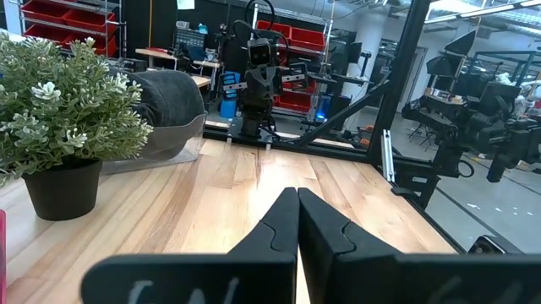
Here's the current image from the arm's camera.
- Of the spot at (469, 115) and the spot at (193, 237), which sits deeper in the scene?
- The spot at (469, 115).
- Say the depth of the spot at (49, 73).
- 27.7 centimetres.
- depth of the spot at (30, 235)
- 32.1 centimetres.
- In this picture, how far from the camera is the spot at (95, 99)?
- 30.4 centimetres.
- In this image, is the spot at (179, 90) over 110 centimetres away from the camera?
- No.
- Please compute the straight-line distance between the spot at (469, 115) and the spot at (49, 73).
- 91.6 centimetres.
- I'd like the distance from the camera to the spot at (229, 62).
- 481.9 centimetres.
